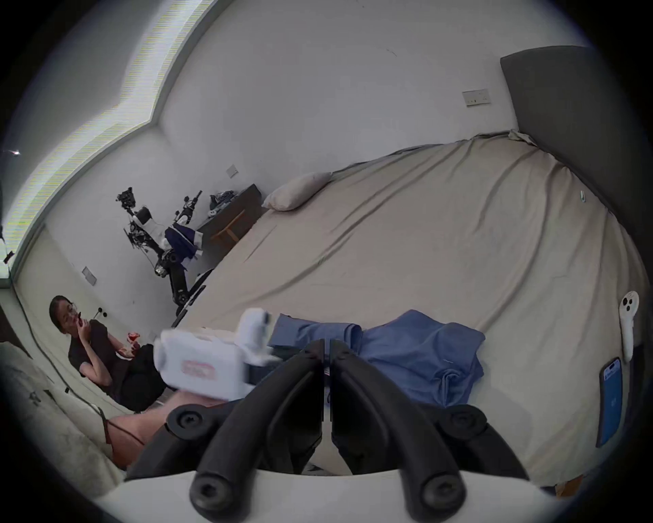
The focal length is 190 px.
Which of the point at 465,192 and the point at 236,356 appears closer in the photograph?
the point at 236,356

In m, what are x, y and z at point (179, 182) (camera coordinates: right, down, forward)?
(-1.902, -1.030, 1.892)

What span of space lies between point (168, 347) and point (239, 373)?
80 millimetres

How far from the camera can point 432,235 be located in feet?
1.51

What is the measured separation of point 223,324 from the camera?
24.63 inches

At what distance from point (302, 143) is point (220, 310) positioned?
4.286 feet

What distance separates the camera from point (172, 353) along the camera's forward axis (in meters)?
0.14

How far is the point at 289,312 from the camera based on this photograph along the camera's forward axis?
1.688 ft

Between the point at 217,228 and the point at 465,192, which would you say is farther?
the point at 217,228

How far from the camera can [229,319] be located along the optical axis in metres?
0.64

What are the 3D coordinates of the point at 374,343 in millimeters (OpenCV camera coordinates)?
(82, 141, 308)

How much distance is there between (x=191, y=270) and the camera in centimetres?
178.9

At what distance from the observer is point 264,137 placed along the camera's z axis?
1.38 meters

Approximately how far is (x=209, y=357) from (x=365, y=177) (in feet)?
3.62

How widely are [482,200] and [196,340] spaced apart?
720 millimetres

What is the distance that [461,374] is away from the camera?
19.1cm

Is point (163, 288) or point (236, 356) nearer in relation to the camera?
point (236, 356)

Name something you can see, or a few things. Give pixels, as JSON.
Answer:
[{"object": "person", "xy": [95, 354]}, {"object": "grey headboard", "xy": [566, 140]}, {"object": "phone", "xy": [608, 399]}, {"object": "white controller", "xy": [628, 322]}]
